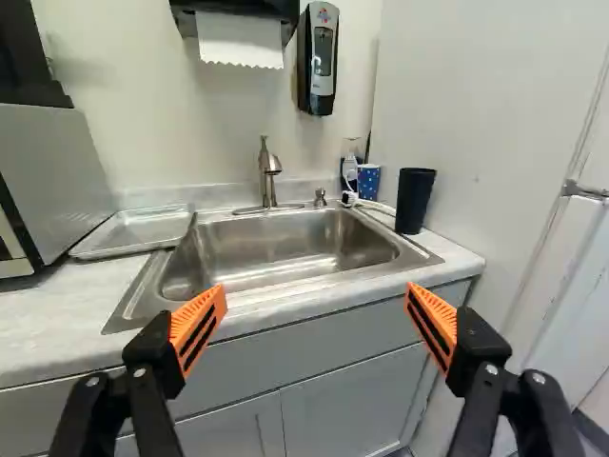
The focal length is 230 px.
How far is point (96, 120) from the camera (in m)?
0.662
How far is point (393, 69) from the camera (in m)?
0.723
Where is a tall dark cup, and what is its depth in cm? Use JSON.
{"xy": [413, 199], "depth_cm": 59.2}
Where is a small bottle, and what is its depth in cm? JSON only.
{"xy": [349, 157], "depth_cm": 88.4}
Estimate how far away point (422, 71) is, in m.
0.612
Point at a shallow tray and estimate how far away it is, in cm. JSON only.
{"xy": [133, 231], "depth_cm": 67.5}
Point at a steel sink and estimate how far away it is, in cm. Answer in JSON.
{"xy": [286, 248], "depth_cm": 84.3}
